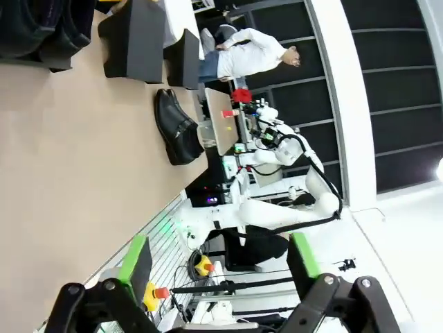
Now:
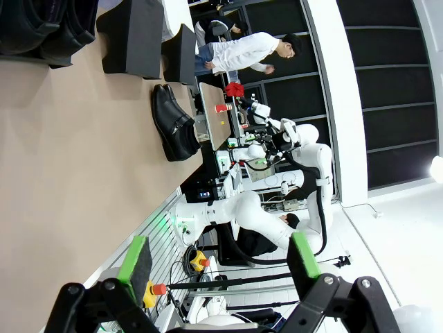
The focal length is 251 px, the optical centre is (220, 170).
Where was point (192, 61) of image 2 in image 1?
[195, 66]
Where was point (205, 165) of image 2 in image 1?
[211, 170]
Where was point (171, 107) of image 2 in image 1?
[174, 111]
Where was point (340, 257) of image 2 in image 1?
[346, 260]
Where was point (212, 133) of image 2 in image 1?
[218, 138]
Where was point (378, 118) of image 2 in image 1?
[385, 122]
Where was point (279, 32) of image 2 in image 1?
[286, 37]
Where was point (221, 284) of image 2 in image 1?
[227, 288]
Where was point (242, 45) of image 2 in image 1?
[248, 50]
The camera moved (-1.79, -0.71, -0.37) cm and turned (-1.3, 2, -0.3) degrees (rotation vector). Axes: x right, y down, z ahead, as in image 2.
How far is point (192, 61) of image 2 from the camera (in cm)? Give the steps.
Same point in image 1: (195, 66)
Lens distortion: too large to triangulate
Depth ≈ 104.5 cm
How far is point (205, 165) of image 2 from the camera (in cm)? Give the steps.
Same point in image 1: (211, 170)
Lens distortion: small
Without the rotation = (211, 170) rotated by (1.3, -2, 0.3) degrees = (202, 164)
Parallax in x = 202 − 205 = -3 px, too small to triangulate
Depth ≈ 212.3 cm
